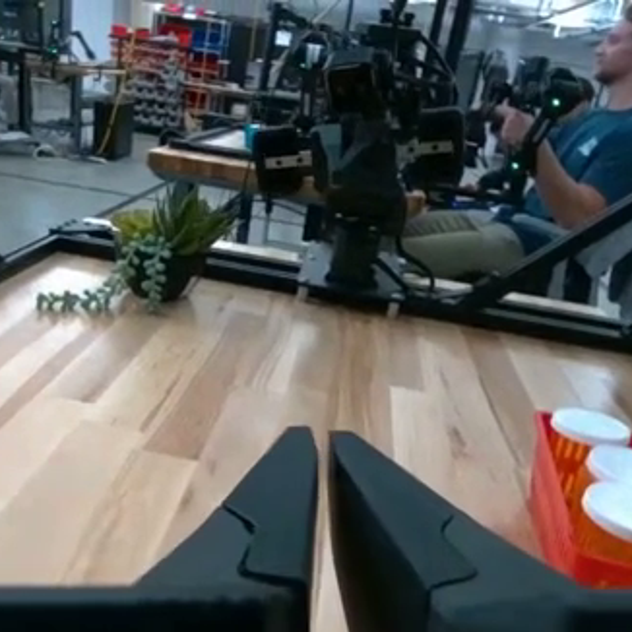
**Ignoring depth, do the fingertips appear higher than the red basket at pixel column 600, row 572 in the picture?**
yes

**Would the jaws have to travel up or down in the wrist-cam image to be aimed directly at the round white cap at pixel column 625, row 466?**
down

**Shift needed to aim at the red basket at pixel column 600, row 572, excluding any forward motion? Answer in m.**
0.151 to the right, then 0.149 down

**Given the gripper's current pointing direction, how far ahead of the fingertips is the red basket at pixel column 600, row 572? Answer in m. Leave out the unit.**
0.154

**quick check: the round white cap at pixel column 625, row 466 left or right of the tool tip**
right

